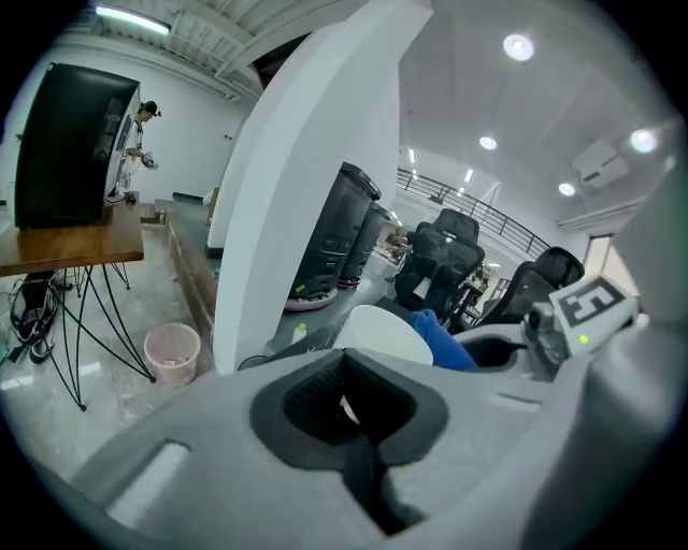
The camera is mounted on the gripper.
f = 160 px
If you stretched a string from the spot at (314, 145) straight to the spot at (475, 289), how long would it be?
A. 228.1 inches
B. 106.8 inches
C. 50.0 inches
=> C. 50.0 inches
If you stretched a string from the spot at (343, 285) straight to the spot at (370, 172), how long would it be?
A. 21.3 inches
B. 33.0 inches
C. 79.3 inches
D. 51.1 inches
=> C. 79.3 inches
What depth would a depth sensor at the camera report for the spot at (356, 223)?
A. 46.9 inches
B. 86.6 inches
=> A. 46.9 inches
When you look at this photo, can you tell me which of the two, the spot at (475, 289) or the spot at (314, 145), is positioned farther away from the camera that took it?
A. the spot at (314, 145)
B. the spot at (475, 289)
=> B. the spot at (475, 289)
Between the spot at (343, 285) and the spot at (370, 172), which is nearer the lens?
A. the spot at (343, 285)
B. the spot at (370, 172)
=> A. the spot at (343, 285)
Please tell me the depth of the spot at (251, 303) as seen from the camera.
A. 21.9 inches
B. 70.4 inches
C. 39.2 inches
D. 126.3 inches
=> A. 21.9 inches
